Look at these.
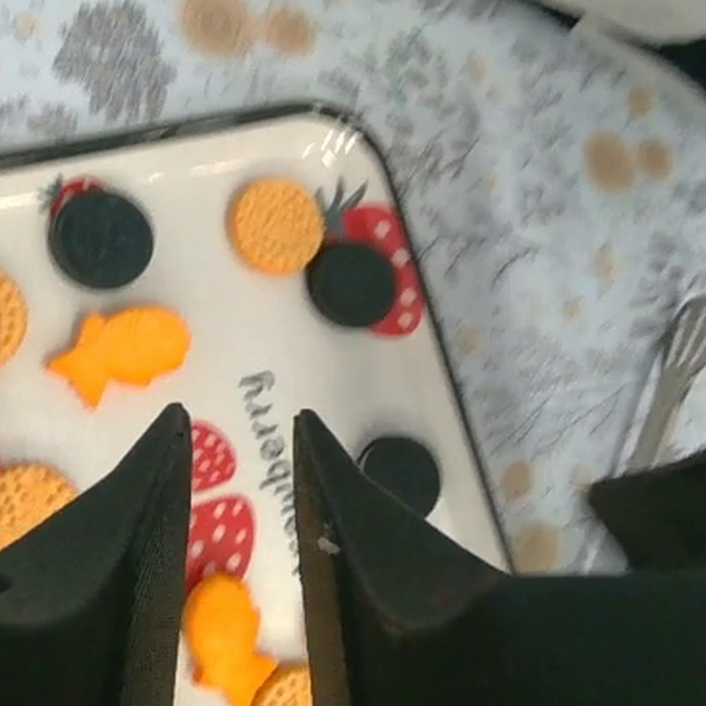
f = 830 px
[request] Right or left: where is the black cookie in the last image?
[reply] left
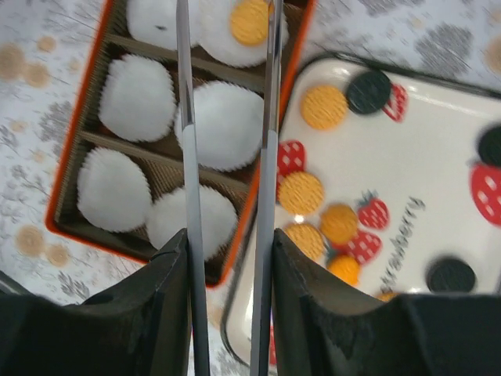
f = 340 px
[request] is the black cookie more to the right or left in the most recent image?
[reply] right
